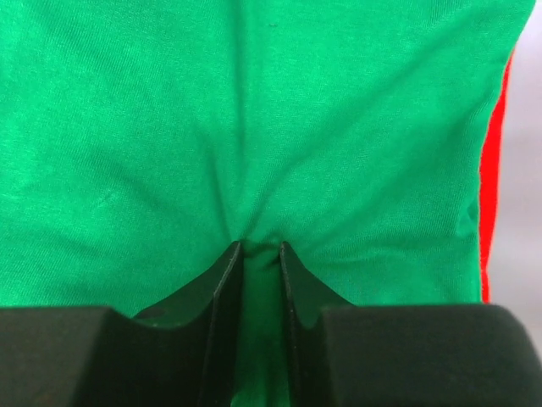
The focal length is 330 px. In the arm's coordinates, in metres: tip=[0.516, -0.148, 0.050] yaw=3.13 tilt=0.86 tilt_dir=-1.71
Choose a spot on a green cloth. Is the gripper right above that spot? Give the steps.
Green cloth: pixel (172, 129)
Spot straight below the gripper: (259, 249)
Gap right in the picture ≈ -0.036 m
Gap up in the picture ≈ 0.050 m
Picture right, in the arm's axes = (cos(yaw), sin(yaw)) = (cos(3.13), sin(3.13)) = (-1.000, 0.012)
Picture up, in the arm's axes = (-sin(yaw), cos(yaw)) = (-0.012, -1.000)
Move = gap right · picture right + gap up · picture up = -0.036 · (-1.000, 0.012) + 0.050 · (-0.012, -1.000) = (0.035, -0.050) m
New position = tip + move = (0.516, -0.148) + (0.035, -0.050) = (0.551, -0.198) m
Length of the move = √(0.035² + (-0.050)²) = 0.061 m
Lined up (within 0.02 m)? 0.061 ≥ 0.02, so no
